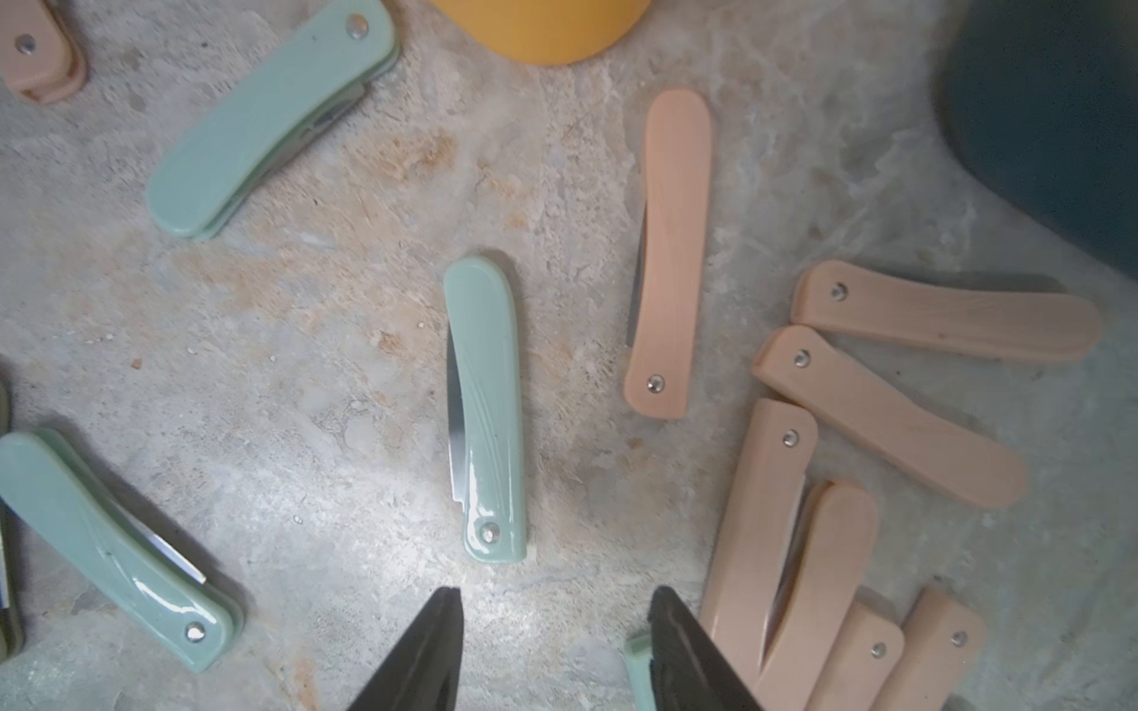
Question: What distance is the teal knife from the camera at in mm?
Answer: 135

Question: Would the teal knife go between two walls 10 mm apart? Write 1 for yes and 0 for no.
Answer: 0

